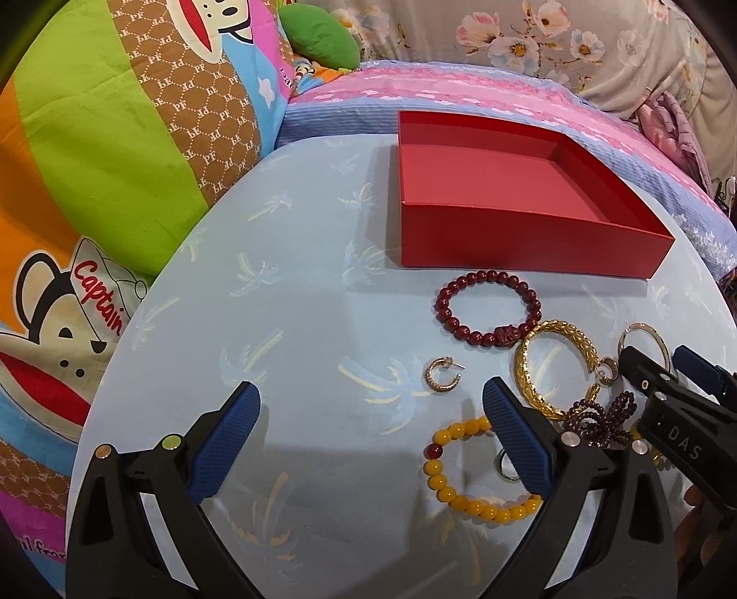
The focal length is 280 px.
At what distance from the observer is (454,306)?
16.5cm

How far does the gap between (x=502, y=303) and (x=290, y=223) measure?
177 mm

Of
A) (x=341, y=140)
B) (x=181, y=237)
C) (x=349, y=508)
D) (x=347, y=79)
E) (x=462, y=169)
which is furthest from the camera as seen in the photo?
(x=347, y=79)

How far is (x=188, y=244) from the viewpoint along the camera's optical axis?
225 mm

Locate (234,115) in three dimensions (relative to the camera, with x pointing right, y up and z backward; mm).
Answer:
(-170, 232, -274)

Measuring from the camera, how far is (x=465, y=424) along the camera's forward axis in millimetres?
117

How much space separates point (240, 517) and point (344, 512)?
0.166ft

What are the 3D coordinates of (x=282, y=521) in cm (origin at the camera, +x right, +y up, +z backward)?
(-3.9, -10.0, -9.4)

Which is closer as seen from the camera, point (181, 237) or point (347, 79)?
point (181, 237)

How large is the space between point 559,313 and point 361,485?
0.508 feet

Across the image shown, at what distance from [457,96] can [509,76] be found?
645 mm

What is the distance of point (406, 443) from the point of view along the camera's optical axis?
0.118 meters

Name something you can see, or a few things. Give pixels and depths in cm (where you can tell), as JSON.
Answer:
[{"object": "gold woven bangle", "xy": [558, 369]}, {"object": "yellow bead bracelet", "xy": [461, 489]}, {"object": "dark red bead bracelet", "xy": [484, 309]}, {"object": "colourful cartoon pillow", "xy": [92, 184]}, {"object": "small gold hoop earring", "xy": [442, 380]}, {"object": "light blue palm-print cloth", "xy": [300, 300], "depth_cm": 17.5}]

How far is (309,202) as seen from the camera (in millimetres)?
250

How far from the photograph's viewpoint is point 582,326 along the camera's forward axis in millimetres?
146

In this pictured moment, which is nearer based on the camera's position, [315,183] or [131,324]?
[131,324]

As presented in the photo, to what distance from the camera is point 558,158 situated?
299 mm

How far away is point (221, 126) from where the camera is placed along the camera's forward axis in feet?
0.853
